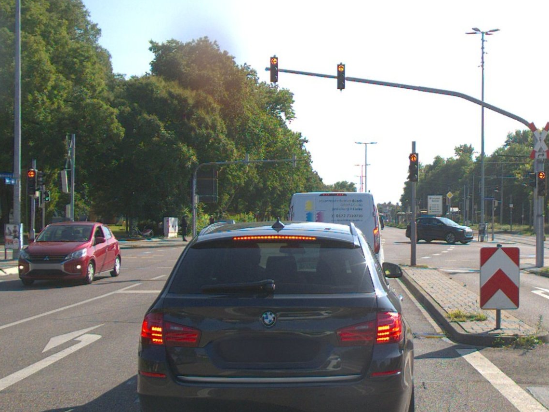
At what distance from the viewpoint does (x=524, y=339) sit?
9204mm

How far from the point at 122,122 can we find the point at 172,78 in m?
10.6

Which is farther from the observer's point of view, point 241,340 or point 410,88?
point 410,88

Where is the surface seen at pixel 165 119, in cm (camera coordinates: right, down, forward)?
(-803, -610, 5868)

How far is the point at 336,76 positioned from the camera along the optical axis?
88.2ft

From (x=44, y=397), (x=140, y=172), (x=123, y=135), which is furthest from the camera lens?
(x=140, y=172)

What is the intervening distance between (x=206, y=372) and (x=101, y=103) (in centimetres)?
5091

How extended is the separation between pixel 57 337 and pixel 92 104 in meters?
44.9

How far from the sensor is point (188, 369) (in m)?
4.60

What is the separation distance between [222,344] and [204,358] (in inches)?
5.0

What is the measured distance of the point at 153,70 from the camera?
68249 millimetres

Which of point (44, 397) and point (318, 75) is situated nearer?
point (44, 397)

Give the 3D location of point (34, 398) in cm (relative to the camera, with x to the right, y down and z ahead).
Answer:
(-198, 152, 667)

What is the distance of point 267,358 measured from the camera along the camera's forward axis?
4.51m

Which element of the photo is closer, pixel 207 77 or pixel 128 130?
pixel 128 130

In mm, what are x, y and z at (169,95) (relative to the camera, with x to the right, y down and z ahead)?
(-7706, -7788, 58972)

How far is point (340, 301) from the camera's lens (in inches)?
176

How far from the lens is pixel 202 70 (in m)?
68.6

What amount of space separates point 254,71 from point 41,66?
2535cm

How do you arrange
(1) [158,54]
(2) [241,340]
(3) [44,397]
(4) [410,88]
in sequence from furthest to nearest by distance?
(1) [158,54]
(4) [410,88]
(3) [44,397]
(2) [241,340]

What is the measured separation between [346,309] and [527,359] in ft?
16.4

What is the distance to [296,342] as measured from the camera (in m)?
4.54

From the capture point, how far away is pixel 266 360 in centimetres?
452
